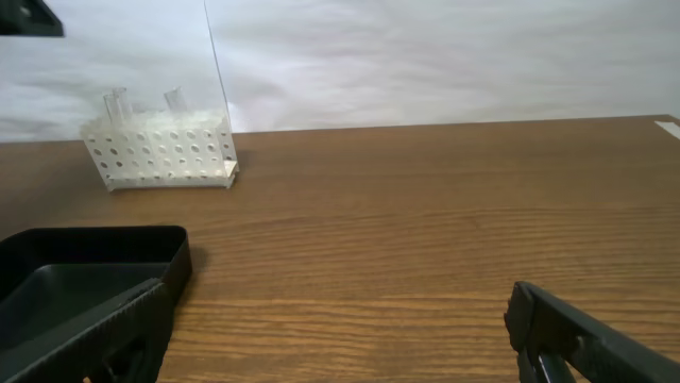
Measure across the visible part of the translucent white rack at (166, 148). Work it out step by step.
Real size ≈ 18.9 cm
Edge pixels: (84, 140), (231, 136)
Apparent size = √((231 − 84)² + (140 − 136)²) = 147 px
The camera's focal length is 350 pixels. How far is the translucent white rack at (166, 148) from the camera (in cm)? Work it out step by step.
Distance from the camera = focal length × real size / apparent size = 350 × 18.9 / 147 = 45.0 cm
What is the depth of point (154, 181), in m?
0.482
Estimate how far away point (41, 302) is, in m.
0.321
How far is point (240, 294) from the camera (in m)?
0.317
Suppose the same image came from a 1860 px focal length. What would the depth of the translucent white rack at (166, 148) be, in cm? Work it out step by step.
Distance from the camera = focal length × real size / apparent size = 1860 × 18.9 / 147 = 239.1 cm
